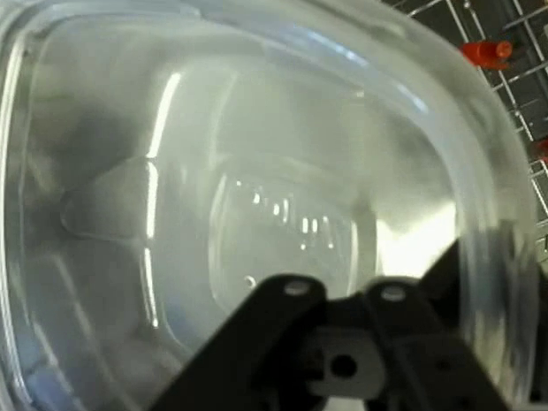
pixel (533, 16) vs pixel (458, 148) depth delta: 35.9 centimetres
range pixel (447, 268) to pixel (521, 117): 42.2 centimetres
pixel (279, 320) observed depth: 11.6 centimetres
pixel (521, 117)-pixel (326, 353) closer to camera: Pixel (326, 353)
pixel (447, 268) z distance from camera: 14.0 centimetres
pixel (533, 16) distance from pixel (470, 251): 42.7 centimetres
